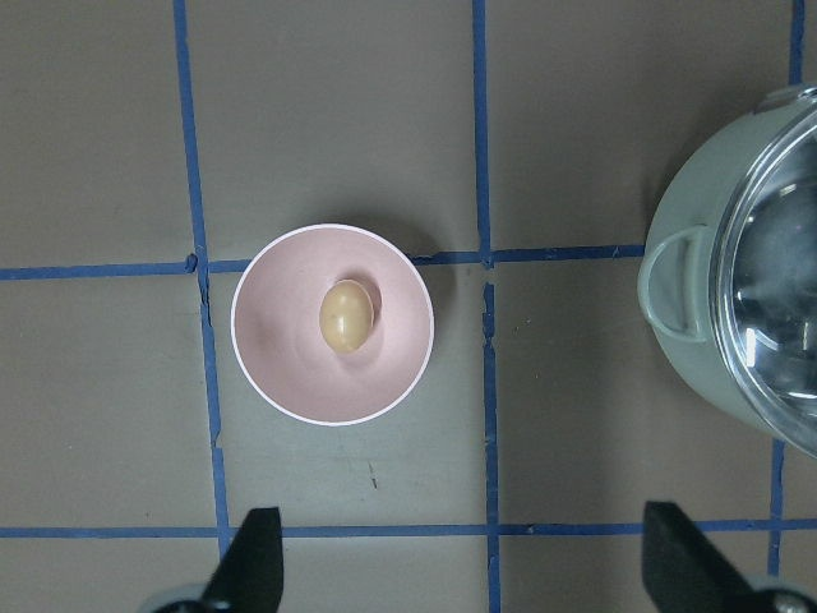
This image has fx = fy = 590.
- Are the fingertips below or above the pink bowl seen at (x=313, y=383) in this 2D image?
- below
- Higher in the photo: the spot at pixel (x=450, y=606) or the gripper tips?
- the gripper tips
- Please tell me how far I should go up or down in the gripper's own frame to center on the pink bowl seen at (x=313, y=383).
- 3.6 centimetres down
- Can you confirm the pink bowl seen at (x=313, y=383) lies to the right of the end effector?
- no
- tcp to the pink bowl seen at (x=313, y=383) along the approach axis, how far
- 31.3 centimetres
